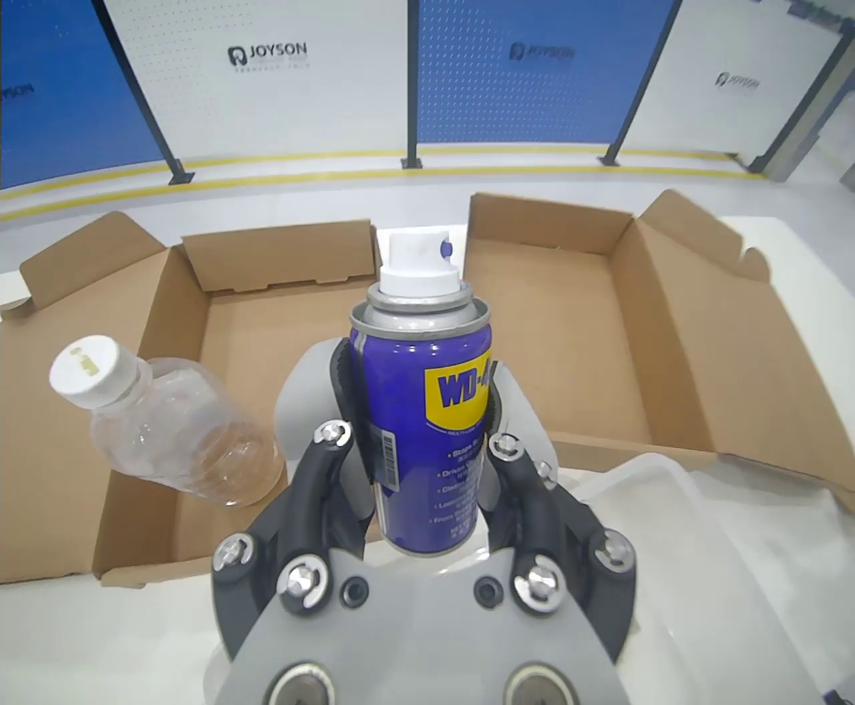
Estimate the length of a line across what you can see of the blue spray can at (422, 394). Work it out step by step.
Physical span ≈ 4.1 cm
Endpoints: (364, 396), (488, 392)
Apparent span = √((488 − 364)² + (396 − 392)²) = 124 px
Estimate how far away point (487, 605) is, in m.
0.059
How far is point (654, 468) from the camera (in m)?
0.200
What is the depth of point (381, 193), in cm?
191.0
